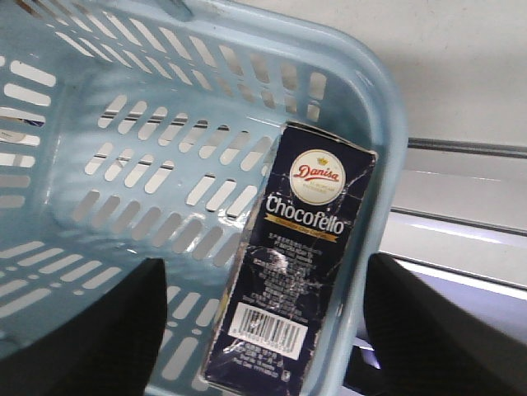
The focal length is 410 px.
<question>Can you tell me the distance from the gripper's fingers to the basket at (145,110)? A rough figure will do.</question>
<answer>26 cm</answer>
